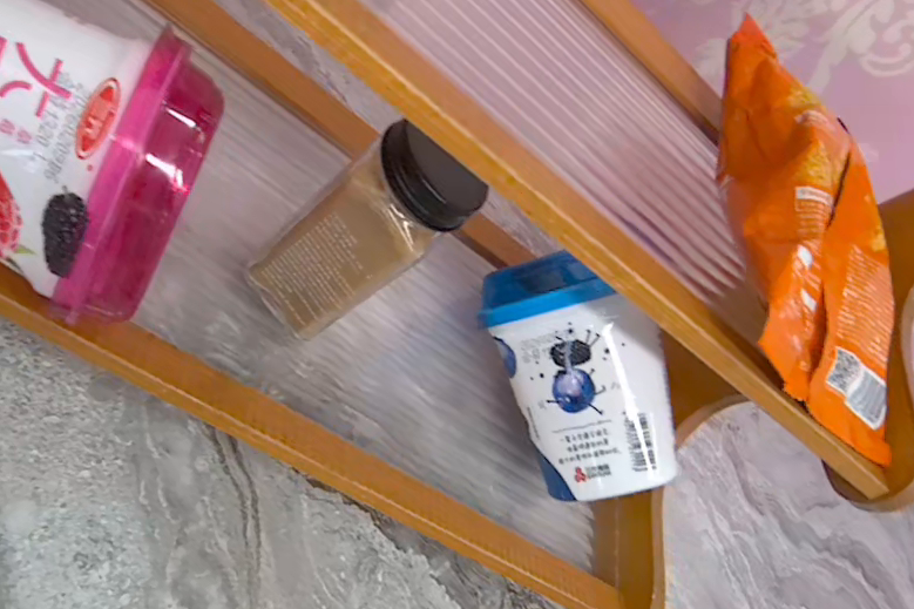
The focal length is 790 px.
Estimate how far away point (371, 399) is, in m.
0.384
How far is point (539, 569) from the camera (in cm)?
39.1
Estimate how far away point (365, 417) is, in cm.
37.7
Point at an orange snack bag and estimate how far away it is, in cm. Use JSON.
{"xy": [797, 180], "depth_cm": 29.8}
